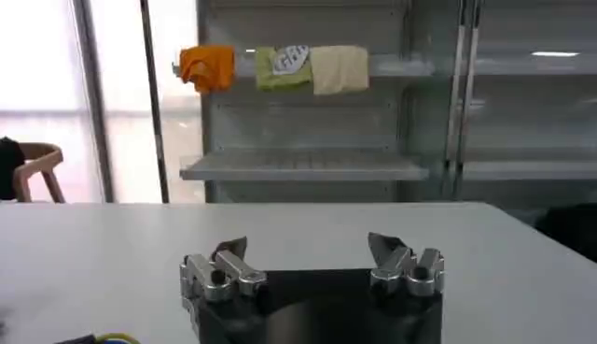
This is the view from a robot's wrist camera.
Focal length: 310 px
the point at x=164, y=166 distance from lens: 1023 millimeters
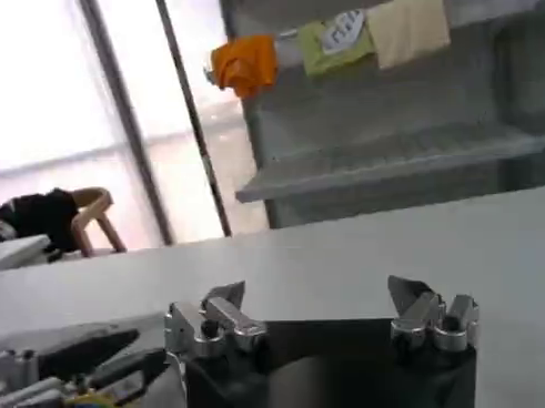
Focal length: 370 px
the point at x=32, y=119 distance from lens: 2034 millimeters
